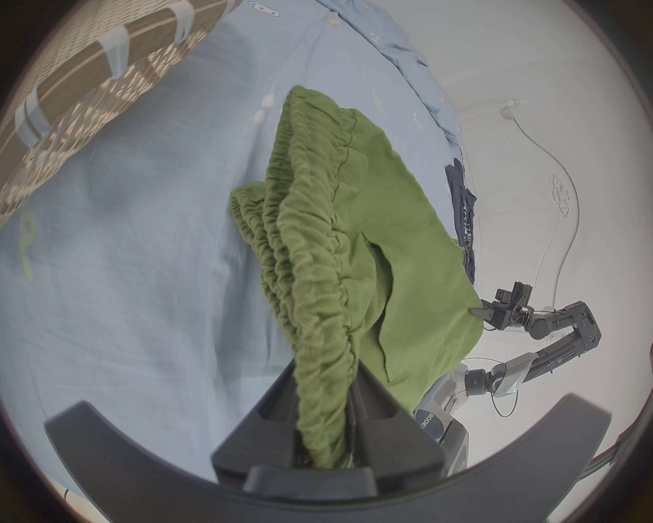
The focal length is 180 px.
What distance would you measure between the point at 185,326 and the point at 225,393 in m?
0.052

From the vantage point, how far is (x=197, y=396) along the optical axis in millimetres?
77

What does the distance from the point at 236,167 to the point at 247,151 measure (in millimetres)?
15

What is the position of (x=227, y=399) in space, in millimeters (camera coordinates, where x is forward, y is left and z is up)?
(89, 65, -91)

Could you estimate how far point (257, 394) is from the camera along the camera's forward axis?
0.102m

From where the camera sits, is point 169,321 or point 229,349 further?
point 229,349

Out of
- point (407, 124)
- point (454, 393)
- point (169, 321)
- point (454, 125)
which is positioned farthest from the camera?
point (454, 125)

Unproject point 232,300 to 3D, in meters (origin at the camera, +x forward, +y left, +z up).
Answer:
(0.097, 0.057, -0.023)

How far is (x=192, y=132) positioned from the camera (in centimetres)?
7.8

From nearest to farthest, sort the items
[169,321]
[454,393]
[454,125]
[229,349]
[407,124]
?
[169,321] → [229,349] → [407,124] → [454,393] → [454,125]

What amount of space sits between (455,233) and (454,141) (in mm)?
522

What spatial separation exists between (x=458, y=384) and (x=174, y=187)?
69.2 centimetres

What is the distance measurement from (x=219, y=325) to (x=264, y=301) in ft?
0.104

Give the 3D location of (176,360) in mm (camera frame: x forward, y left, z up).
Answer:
(73, 85, -56)

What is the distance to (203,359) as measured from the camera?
0.083 meters

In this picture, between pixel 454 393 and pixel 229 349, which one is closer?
pixel 229 349

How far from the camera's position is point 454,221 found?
0.488m

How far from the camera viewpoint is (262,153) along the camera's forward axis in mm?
109

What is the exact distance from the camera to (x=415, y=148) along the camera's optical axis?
0.306 m

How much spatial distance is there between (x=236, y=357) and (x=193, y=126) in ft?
0.493

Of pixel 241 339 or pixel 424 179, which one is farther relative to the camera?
pixel 424 179

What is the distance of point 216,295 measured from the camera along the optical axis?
3.60 inches

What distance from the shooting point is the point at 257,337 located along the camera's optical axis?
10.6cm
